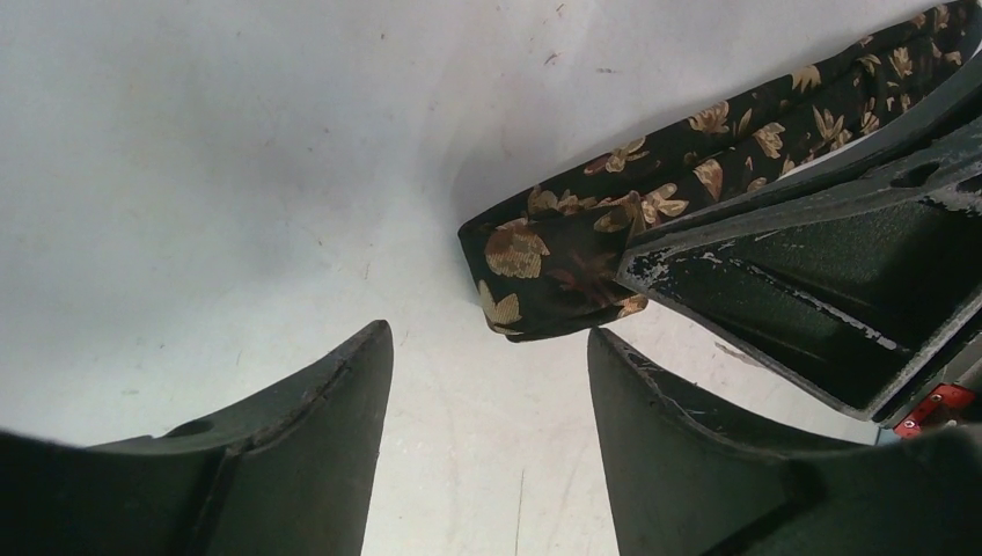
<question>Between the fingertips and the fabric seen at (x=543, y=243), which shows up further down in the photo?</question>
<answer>In the photo, the fingertips appear further down.</answer>
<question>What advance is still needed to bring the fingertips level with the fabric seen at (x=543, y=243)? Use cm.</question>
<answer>Around 3.7 cm forward.</answer>
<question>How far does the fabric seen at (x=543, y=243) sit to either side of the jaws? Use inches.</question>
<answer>It comes to 0.8 in to the right.</answer>
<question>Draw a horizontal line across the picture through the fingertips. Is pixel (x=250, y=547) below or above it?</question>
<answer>Pixel (x=250, y=547) appears below the fingertips in the picture.</answer>
